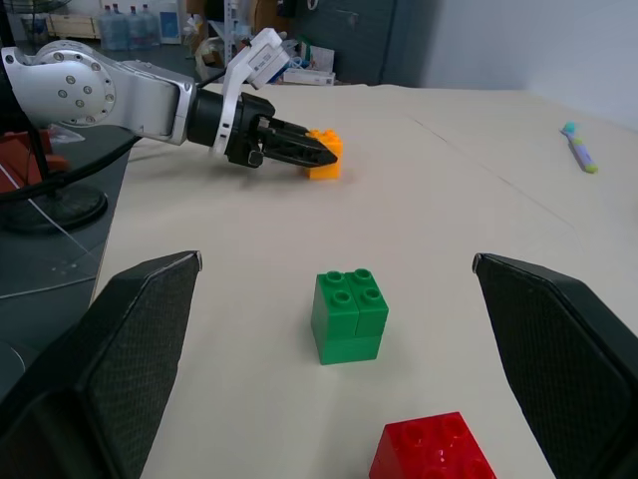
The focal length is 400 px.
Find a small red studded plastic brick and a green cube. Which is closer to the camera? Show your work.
Small red studded plastic brick: pixel (429, 448), depth ≈ 13.9 cm
Green cube: pixel (369, 298), depth ≈ 19.8 cm
Comparison: 13.9 < 19.8
Answer: small red studded plastic brick
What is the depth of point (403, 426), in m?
0.145
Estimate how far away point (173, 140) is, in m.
0.336
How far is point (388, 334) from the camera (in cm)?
23.3
